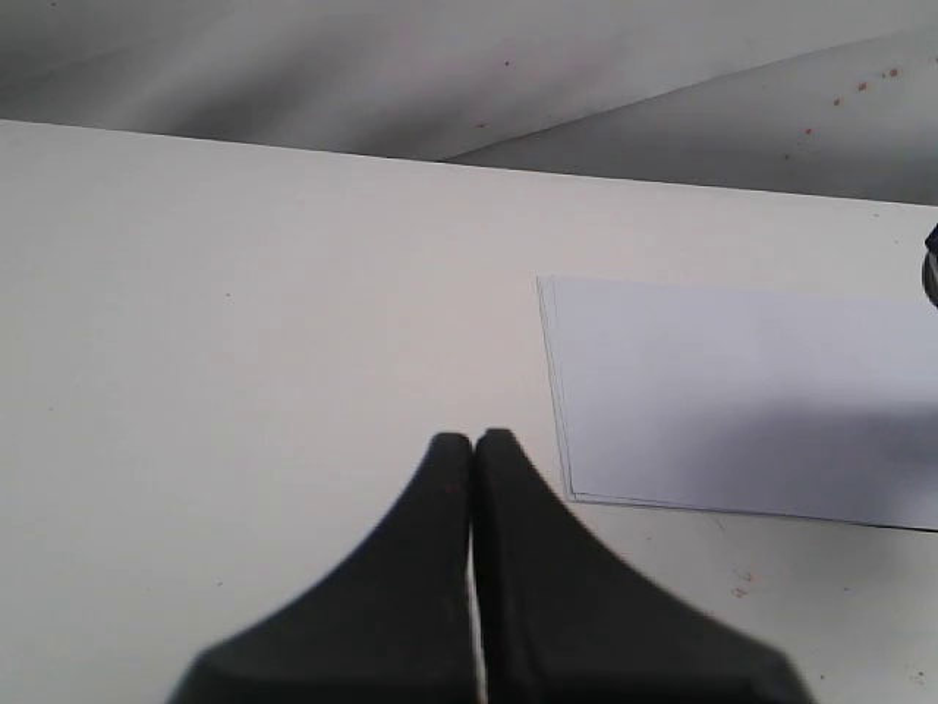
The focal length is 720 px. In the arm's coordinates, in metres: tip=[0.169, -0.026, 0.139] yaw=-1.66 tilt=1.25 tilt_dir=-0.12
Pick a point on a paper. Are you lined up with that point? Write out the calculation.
Paper: pixel (718, 399)
Where the gripper would land, going straight down: below the image
Gap right in the image ≈ 0.162 m
Gap up in the image ≈ 0.224 m
Image right, in the arm's axes = (cos(yaw), sin(yaw)) = (cos(-1.66), sin(-1.66)) = (-0.089, -0.996)
Image up, in the arm's axes = (-sin(yaw), cos(yaw)) = (0.996, -0.089)
Move = gap right × image right + gap up × image up = 0.162 × (-0.089, -0.996) + 0.224 × (0.996, -0.089) = (0.209, -0.181) m
Target = tip + move = (0.169, -0.026) + (0.209, -0.181) = (0.378, -0.207) m
Length of the move = √(0.209² + (-0.181)²) = 0.276 m
Lined up (within 0.02 m)? 0.276 ≥ 0.02, so no
